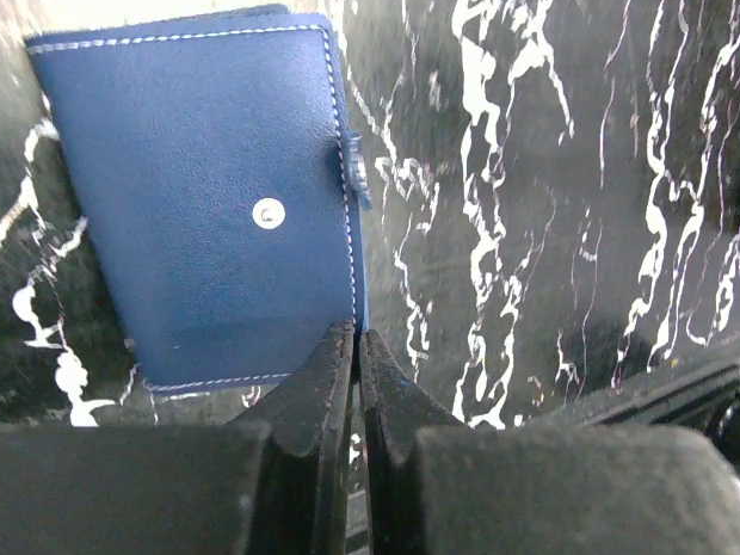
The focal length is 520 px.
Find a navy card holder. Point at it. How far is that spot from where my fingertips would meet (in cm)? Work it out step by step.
Where the fingertips would meet: pixel (354, 338), depth ≈ 14.9 cm
Navy card holder: pixel (198, 99), depth ≈ 13.0 cm
Forward = object depth - fingertip depth = 13.0 - 14.9 = -1.9 cm
Right of the fingertips ≈ -3.9 cm
Down from the fingertips ≈ -6.3 cm
Straight-line distance = sqrt(forward^2 + right^2 + down^2) = sqrt((-1.9)^2 + (-3.9)^2 + (-6.3)^2) = 7.6 cm
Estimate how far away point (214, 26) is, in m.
0.13
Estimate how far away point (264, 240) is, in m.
0.14
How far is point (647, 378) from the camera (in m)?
0.35
